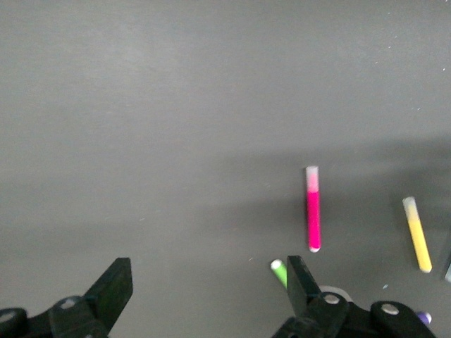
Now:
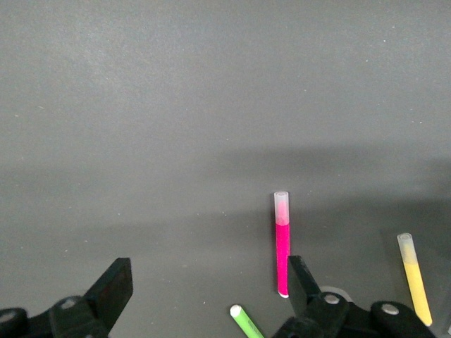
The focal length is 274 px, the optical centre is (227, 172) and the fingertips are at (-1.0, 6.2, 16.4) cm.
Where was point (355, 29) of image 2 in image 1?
[366, 40]
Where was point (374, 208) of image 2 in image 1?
[385, 176]
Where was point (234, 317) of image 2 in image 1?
[274, 271]
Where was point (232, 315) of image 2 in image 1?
[272, 269]
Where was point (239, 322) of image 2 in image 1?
[278, 275]
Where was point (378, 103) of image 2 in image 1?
[385, 95]
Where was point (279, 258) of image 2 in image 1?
[311, 219]
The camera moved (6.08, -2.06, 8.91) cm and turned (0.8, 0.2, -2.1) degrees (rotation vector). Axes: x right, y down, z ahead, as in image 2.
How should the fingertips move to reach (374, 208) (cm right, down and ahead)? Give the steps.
In image 1: (385, 176)
Lens distortion: small
Without the rotation = (385, 176) rotated by (-0.8, -0.2, 2.1) degrees = (383, 186)
Parallax in y = 186 - 208 = -22 px
Pixels from centre = 186 - 172 = 14 px
Depth = (focal length * move down - pixels from centre * move ahead) / parallax = (274 * (-2.06) - 14 * 8.91) / (-22) = (-564.44 - 124.74) / (-22) = -689.18 / (-22) = 31.3 cm
Right of the camera = (x - centre x) * depth / focal length = (374 - 227) * 31.3 / 274 = 16.8 cm
Down from the camera = (y - centre y) * depth / focal length = (208 - 172) * 31.3 / 274 = 4.1 cm
From the fingertips = (right, down, depth) - fingertips = (16.8, 4.1, 31.3) - (-1.0, 6.2, 16.4) = (17.8, -2.1, 14.9) cm
Is that point where the fingertips would close? no
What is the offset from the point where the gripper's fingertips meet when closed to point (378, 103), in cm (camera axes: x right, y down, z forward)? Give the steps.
In image 1: (385, 95)
Lens distortion: small
Without the rotation = (385, 95) rotated by (-0.8, -0.2, 2.1) degrees = (386, 105)
Parallax in x = 386 - 378 = 8 px, too small to triangulate
Depth ≈ 28.7 cm
Right of the camera ≈ 16.0 cm
Down from the camera ≈ -7.3 cm
From the fingertips = (right, down, depth) - fingertips = (16.0, -7.3, 28.7) - (-1.0, 6.2, 16.4) = (17.0, -13.5, 12.3) cm
Is that point where the fingertips would close? no
